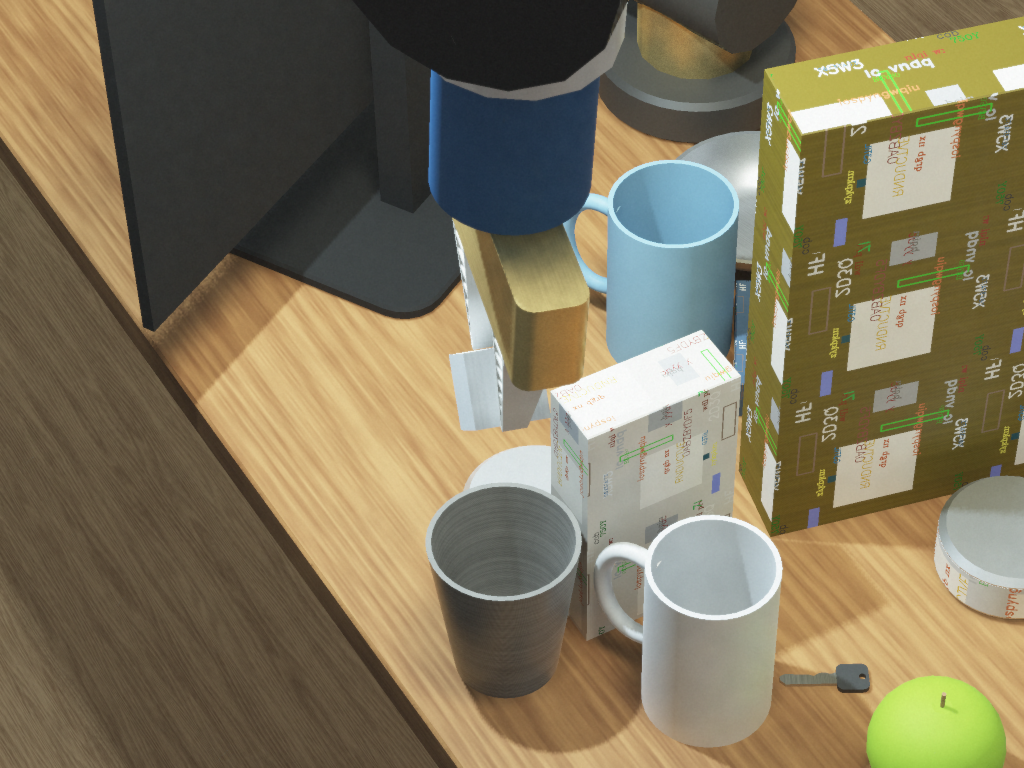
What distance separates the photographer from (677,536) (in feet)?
4.90

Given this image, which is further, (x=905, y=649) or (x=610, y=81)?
(x=610, y=81)

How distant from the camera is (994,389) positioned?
1.59 metres

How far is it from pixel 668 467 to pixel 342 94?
14.31 inches

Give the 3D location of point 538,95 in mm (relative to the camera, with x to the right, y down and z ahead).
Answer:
(10, -105, 1018)

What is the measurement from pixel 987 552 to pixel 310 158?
1.568ft

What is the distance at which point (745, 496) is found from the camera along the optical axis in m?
1.65

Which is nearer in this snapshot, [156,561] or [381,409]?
[381,409]

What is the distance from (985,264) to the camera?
151.3 cm

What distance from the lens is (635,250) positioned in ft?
5.40

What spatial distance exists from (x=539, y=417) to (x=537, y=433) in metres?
0.51

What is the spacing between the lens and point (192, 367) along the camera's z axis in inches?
68.17

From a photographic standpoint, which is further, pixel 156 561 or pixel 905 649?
pixel 156 561

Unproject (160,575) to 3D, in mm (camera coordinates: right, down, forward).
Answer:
(-358, 195, 2839)

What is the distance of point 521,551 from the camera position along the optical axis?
1.55m

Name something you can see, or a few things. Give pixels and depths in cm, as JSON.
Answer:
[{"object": "cup", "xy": [504, 561], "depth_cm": 155.9}, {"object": "box", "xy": [642, 458], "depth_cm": 148.9}]

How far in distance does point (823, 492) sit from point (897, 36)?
189.7 centimetres

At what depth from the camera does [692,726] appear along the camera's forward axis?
1.51 metres
